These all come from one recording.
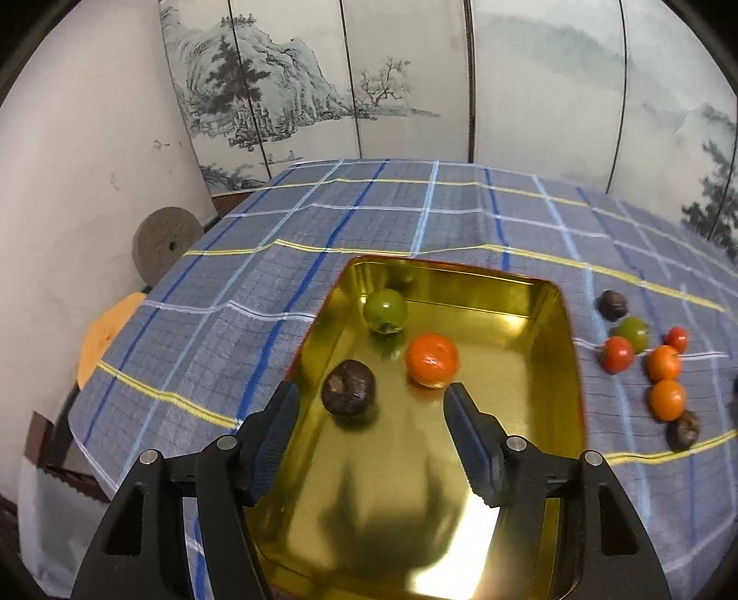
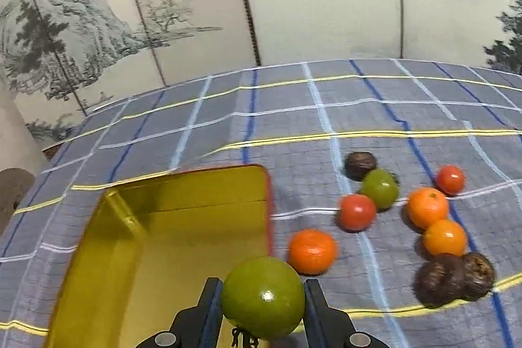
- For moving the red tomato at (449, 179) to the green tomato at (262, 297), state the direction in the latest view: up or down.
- Down
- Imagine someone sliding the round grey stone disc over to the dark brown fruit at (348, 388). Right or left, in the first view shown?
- Right
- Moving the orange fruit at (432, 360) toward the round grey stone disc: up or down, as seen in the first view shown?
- Up
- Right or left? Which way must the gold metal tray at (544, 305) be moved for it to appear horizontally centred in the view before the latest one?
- Left
